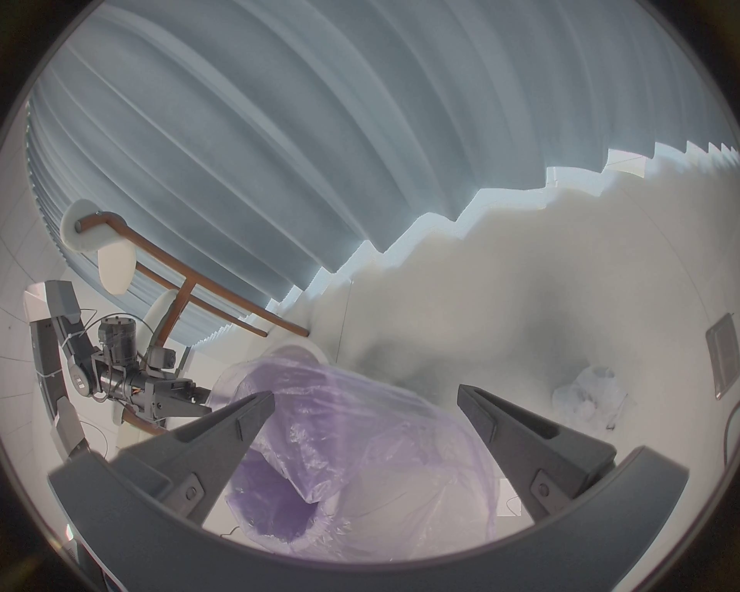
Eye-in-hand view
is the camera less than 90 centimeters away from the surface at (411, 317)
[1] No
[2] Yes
2
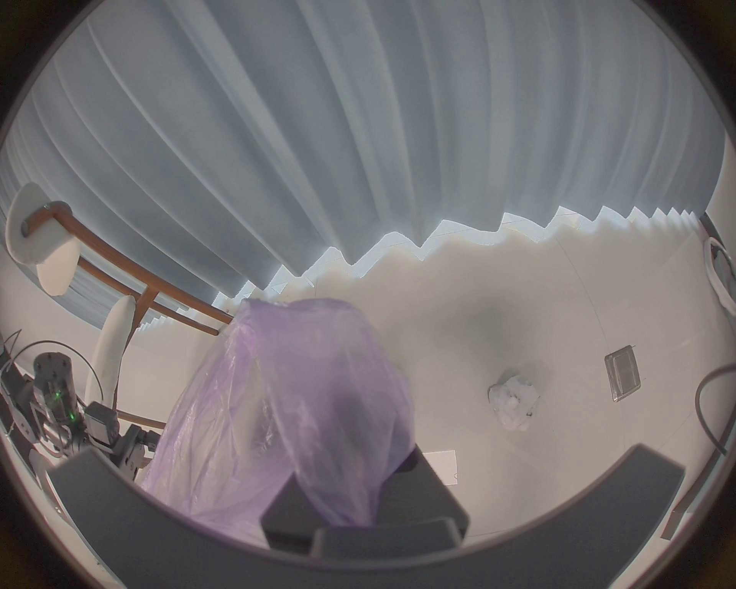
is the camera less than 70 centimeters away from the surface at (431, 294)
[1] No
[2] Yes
2
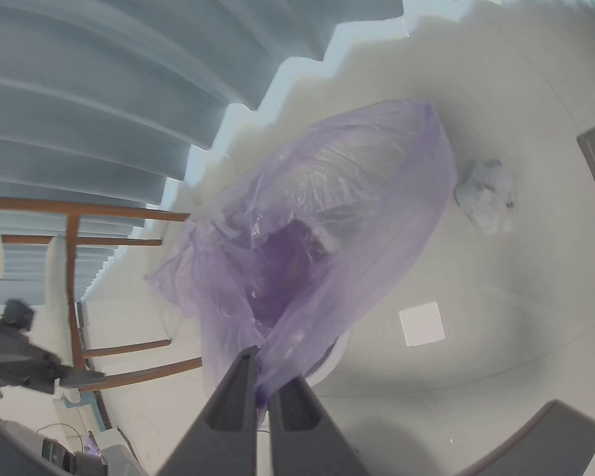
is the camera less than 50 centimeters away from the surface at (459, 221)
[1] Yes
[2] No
1
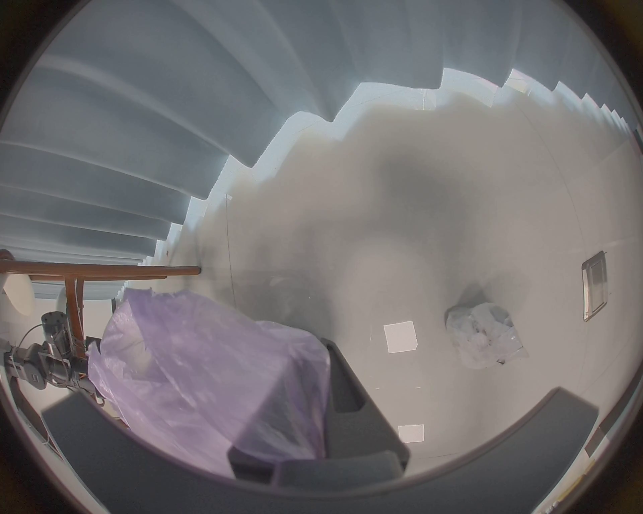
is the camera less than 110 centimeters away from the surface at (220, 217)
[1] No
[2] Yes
2
